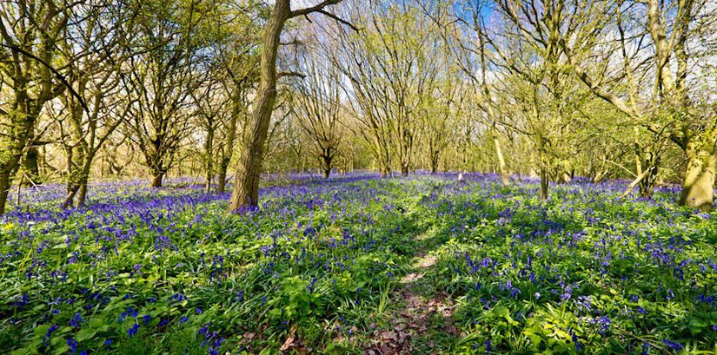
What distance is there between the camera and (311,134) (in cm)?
1823

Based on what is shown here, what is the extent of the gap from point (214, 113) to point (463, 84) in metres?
18.2

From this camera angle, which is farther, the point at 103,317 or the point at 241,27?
the point at 241,27

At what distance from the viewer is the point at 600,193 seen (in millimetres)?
8086

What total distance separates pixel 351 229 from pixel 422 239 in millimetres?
1570

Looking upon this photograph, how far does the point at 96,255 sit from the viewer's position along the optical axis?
3.40 m

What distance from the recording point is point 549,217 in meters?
5.42

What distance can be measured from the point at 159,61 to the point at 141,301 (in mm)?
10410

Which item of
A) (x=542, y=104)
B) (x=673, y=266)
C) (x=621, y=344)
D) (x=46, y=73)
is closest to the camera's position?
(x=621, y=344)

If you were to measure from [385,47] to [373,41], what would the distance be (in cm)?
104

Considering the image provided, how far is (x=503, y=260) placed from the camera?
3758 mm

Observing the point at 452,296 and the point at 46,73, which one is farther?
the point at 46,73

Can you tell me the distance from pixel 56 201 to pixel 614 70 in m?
19.8

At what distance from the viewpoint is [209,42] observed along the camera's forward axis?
9.68m

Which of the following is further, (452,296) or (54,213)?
(54,213)

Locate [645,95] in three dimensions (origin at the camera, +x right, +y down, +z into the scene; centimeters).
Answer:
(864, -249, 757)

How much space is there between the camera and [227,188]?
520 inches

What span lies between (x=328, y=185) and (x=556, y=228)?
8.87m

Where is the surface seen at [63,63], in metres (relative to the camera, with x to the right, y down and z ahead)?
(-6.63, -2.56, 5.66)

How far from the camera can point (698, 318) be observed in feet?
7.29

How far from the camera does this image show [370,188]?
1038 cm

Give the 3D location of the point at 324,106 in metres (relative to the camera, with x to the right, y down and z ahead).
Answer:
(-2.32, -4.88, 17.22)

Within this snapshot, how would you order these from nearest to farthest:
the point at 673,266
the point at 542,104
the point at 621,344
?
the point at 621,344, the point at 673,266, the point at 542,104
